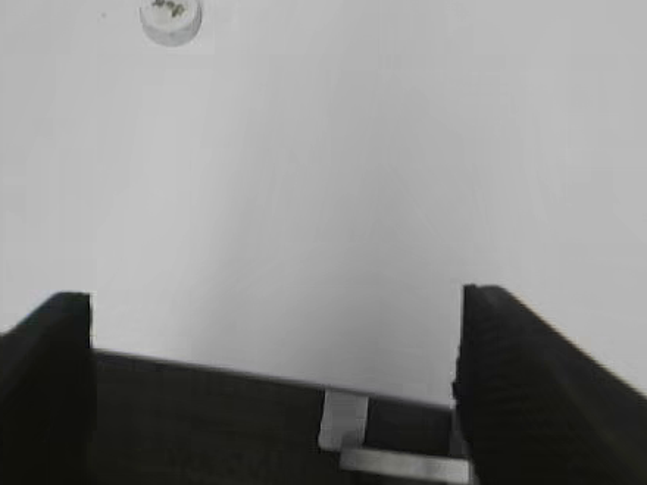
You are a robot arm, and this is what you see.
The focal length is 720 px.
closer to camera (point column 646, row 309 vs point column 583, row 419):
Point column 583, row 419
point column 500, row 133 distance from lens:
361 mm
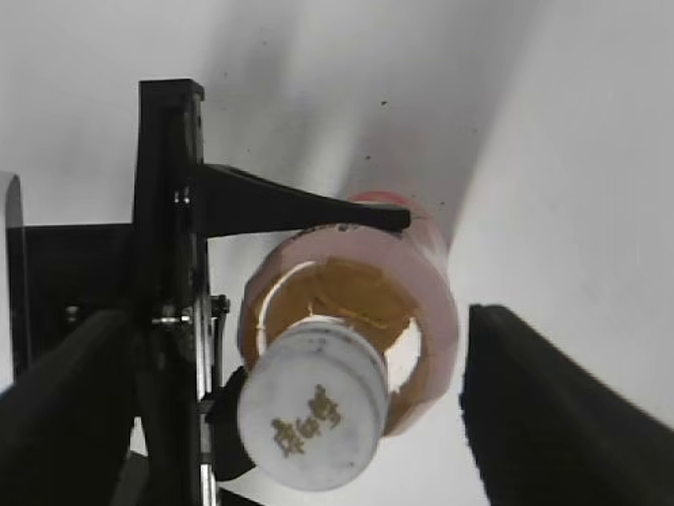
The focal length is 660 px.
closer to camera (point column 261, row 73 vs point column 125, row 337):
Point column 125, row 337
point column 619, row 387 distance from lens:
342 mm
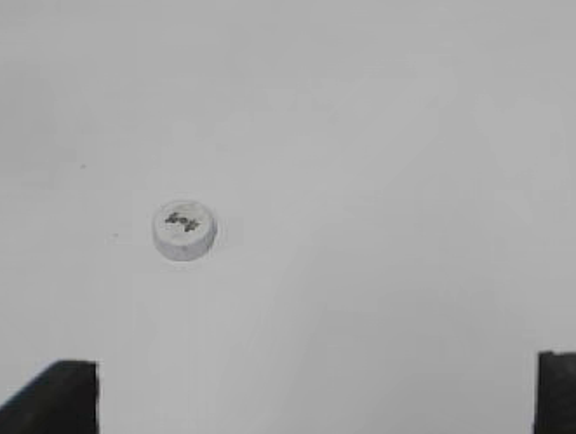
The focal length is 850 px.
closer to camera (point column 211, row 112 vs point column 397, row 398):
Point column 397, row 398
point column 510, row 37 distance from lens:
522 mm
